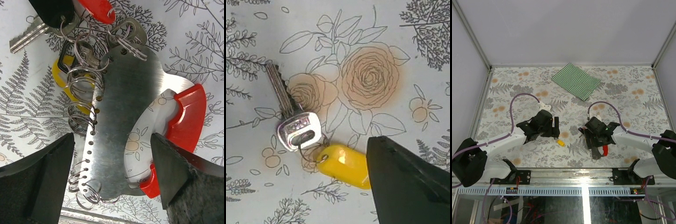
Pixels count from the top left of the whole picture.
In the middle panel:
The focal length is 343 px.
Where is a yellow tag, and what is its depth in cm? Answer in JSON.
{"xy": [343, 164], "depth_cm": 20.3}
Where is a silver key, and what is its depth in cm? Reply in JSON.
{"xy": [290, 115], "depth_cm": 19.4}
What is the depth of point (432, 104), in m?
0.216
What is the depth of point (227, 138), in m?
0.189
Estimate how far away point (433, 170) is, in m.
0.101
